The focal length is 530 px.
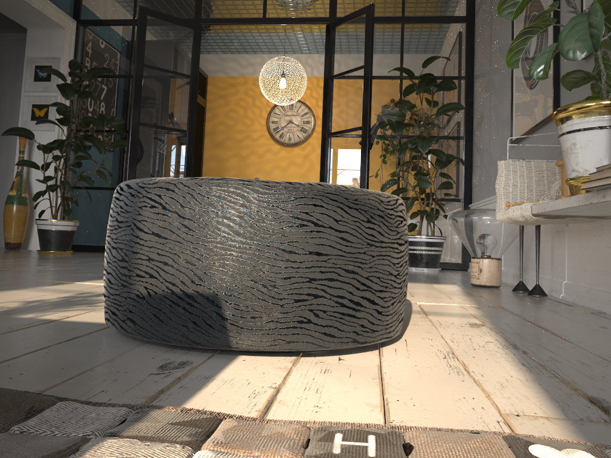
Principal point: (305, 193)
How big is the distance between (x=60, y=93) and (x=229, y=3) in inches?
75.2

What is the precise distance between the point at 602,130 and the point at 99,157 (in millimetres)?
4789

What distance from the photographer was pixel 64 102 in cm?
531

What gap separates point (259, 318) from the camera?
0.96 m

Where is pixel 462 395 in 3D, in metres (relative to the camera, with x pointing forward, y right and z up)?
(0.80, 0.24, -0.31)

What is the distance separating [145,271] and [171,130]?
4209 mm

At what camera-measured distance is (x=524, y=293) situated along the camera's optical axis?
2672mm

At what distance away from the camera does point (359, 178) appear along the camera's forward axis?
4599 mm

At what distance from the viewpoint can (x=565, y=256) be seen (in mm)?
2450

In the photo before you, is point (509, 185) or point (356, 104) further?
point (356, 104)

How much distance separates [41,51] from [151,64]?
50.7 inches

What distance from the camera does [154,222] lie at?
3.36 ft

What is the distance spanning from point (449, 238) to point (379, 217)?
392cm

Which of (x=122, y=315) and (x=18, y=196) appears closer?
(x=122, y=315)

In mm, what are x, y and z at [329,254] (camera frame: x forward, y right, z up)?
(1005, 46, -117)

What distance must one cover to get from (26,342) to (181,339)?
0.32m

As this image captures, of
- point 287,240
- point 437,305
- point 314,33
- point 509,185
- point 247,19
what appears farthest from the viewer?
point 314,33

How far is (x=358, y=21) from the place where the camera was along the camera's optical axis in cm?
479

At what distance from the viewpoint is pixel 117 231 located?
3.63 feet

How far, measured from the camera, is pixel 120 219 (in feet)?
3.61

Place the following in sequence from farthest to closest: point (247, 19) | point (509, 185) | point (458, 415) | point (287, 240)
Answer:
point (247, 19) → point (509, 185) → point (287, 240) → point (458, 415)

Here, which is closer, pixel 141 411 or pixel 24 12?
pixel 141 411

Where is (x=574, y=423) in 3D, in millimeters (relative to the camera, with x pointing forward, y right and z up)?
(698, 356, -305)
